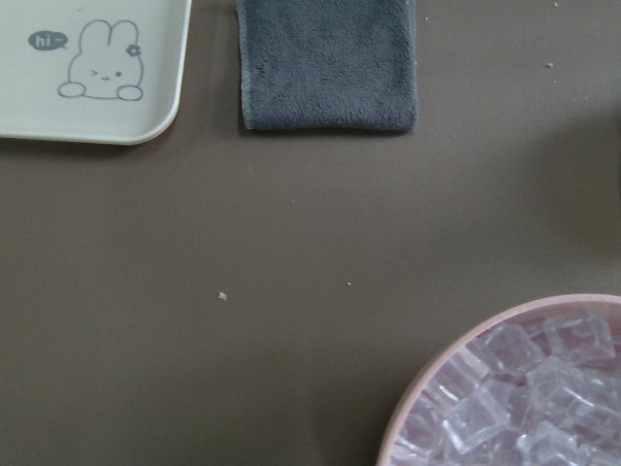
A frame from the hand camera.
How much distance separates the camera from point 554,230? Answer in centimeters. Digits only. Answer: 31.1
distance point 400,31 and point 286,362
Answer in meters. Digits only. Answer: 0.244
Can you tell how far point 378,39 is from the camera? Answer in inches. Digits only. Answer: 12.7
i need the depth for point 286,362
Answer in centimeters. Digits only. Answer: 29.2
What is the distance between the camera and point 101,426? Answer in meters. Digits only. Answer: 0.282
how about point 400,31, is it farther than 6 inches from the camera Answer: Yes.
